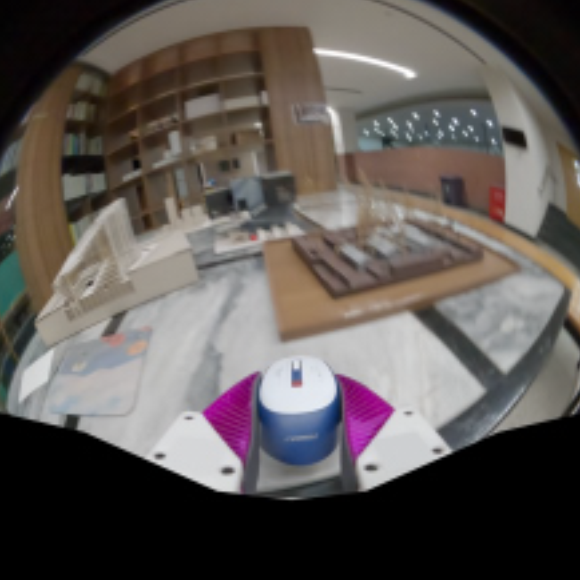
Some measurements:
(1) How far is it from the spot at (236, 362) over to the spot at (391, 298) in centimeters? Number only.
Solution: 25.2
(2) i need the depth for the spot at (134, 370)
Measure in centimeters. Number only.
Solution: 28.4
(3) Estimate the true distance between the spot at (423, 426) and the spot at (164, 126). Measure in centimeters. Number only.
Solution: 321.6
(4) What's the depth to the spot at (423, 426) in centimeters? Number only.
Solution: 7.8
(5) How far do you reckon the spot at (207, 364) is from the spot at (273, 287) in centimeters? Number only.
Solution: 19.3
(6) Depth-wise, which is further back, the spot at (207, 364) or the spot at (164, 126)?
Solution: spot at (164, 126)
